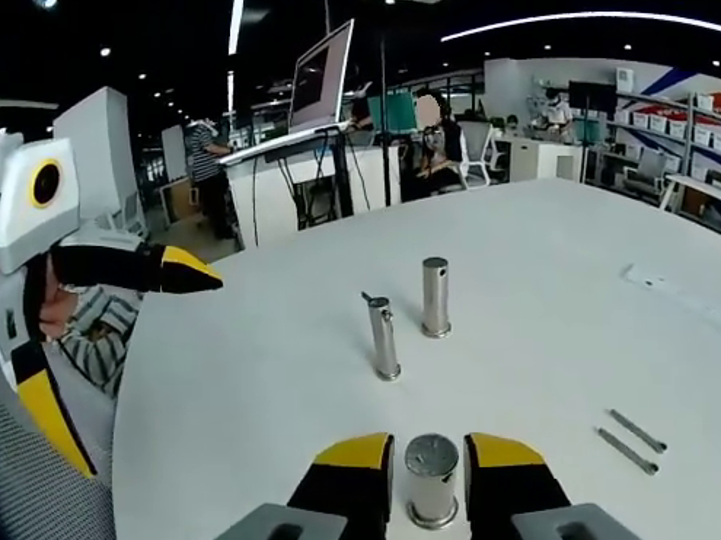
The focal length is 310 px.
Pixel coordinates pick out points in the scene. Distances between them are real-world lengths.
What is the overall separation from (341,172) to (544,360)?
2.359 feet

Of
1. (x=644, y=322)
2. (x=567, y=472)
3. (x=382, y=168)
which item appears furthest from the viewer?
(x=382, y=168)

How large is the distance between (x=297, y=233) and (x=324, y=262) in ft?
0.504

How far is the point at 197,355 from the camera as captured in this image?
266 millimetres

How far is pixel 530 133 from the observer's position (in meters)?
3.869

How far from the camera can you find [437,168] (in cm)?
223.8

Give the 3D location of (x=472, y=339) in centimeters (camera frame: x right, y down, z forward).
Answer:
(9.1, 5.7, 23.6)

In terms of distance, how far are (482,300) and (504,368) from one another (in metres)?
0.095

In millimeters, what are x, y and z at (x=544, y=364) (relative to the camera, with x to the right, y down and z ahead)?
(137, 70, 194)

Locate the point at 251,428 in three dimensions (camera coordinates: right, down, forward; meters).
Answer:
(-0.081, 0.107, 0.186)

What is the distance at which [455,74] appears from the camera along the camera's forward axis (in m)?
4.790

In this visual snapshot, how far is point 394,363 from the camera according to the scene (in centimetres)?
20.7

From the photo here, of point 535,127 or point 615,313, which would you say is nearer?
point 615,313

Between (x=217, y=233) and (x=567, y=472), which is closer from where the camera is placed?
(x=567, y=472)

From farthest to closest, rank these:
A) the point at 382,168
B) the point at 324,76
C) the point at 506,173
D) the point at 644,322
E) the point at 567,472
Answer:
the point at 506,173 > the point at 382,168 > the point at 324,76 > the point at 644,322 > the point at 567,472

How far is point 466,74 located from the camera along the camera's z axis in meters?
4.819

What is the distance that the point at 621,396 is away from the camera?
0.478 ft

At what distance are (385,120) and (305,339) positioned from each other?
66.00 inches

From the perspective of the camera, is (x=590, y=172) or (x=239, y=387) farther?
(x=590, y=172)

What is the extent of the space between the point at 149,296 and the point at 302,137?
38.9 centimetres

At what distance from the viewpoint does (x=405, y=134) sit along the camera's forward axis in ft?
5.495

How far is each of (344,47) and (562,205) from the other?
58.3 cm

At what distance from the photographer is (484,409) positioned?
17.2 cm
